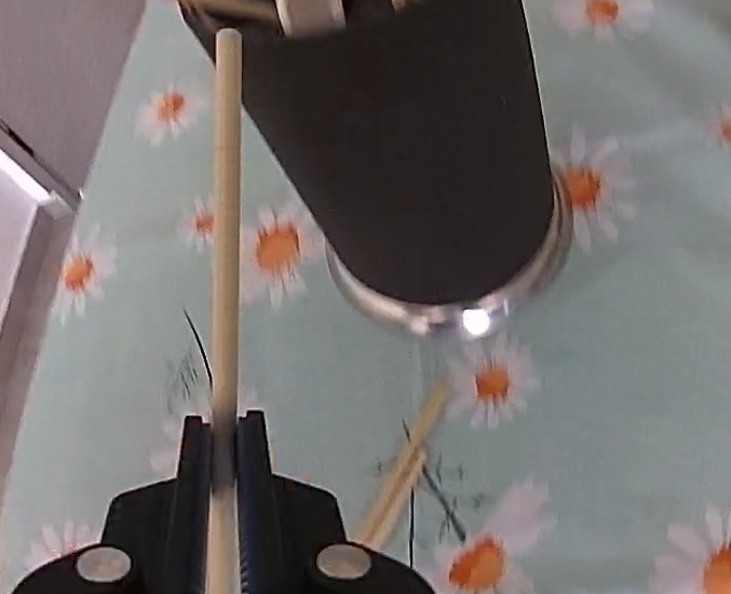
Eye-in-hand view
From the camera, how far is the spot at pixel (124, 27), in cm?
126.3cm
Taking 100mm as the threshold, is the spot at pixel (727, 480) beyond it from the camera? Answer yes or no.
yes
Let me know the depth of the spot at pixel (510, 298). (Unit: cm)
28.8cm
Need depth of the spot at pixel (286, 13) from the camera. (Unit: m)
0.173m
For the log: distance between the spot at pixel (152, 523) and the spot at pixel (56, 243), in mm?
1877mm
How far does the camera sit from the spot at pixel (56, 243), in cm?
174.9cm
